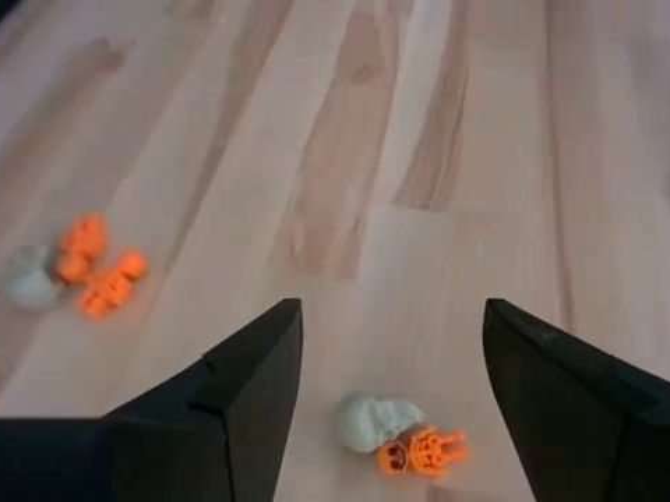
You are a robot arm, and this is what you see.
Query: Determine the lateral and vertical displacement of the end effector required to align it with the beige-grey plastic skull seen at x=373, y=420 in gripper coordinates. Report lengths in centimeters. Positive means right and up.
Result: -0.6, -6.4
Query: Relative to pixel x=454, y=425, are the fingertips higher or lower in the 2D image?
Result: higher
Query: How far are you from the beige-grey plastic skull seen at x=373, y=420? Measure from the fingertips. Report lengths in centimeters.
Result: 7.6
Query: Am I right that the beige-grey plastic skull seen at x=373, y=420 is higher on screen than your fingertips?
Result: no
